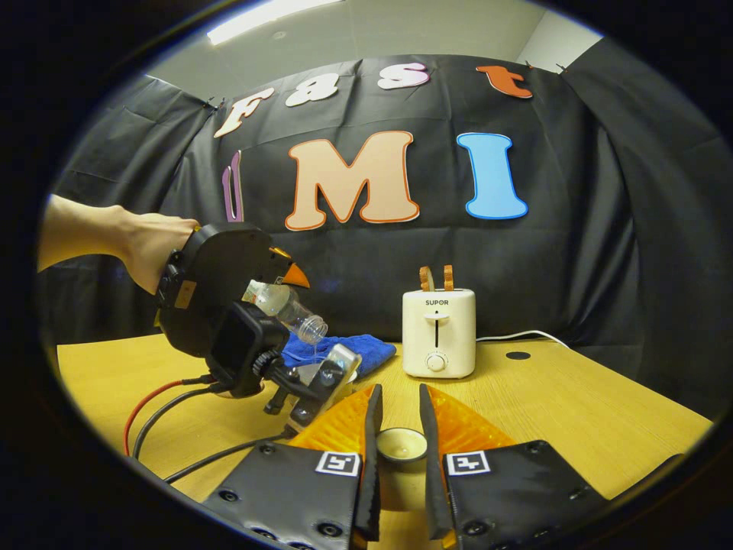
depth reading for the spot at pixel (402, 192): 24 inches.
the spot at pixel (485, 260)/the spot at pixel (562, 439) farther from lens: The spot at pixel (485, 260).
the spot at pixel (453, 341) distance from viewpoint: 14 inches.
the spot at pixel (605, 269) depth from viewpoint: 16 inches.
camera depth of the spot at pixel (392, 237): 24 inches.
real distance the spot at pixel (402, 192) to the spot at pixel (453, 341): 17 inches.
